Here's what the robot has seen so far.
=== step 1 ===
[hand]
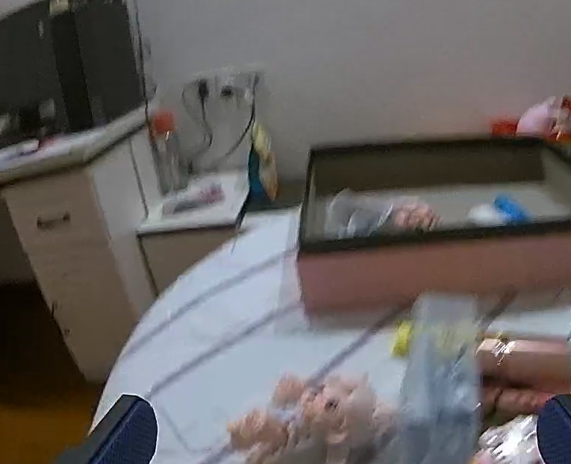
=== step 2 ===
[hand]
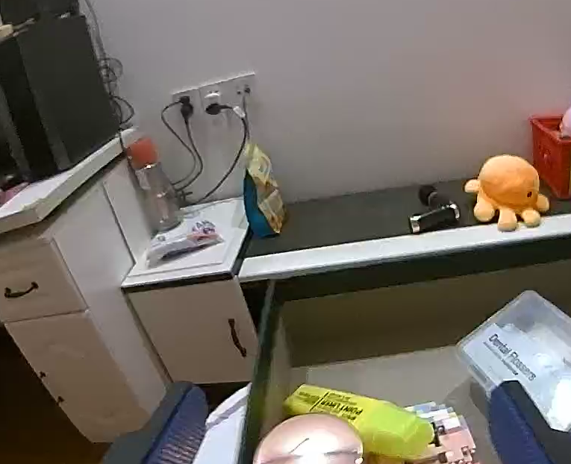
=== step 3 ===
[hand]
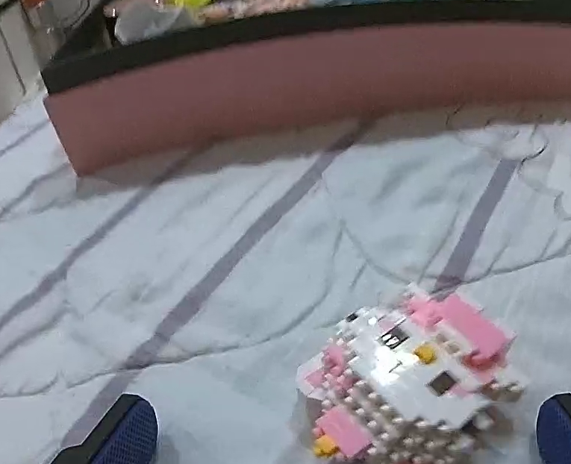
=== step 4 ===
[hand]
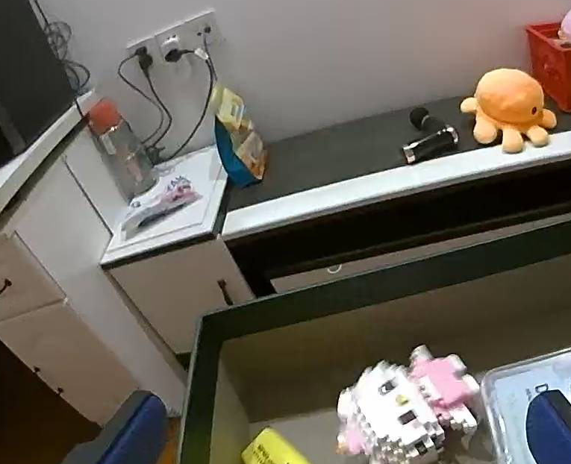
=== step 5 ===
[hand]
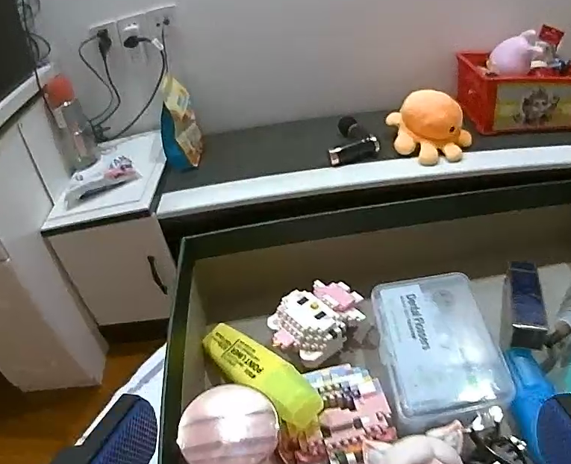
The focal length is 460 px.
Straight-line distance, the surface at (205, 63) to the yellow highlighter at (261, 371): 110.1cm.
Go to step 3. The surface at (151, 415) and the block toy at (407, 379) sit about 6.6cm from each other.
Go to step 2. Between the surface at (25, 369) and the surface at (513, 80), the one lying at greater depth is the surface at (25, 369).
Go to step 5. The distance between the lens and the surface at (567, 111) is 102.7cm.
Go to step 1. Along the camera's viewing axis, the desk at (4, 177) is 105.2cm out.
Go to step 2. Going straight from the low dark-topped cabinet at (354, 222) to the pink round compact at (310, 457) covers 97.6cm.
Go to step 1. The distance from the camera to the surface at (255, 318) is 32.8cm.
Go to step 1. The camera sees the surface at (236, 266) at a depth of 40.3cm.
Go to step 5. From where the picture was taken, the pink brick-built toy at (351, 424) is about 19.9cm away.
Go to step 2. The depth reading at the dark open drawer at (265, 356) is 24.2cm.
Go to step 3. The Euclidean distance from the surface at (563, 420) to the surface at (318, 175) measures 13.1cm.
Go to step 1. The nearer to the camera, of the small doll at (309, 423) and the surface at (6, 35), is the small doll at (309, 423).
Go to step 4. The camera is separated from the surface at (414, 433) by 15.1cm.
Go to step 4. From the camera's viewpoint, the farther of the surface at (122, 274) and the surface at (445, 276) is the surface at (122, 274).
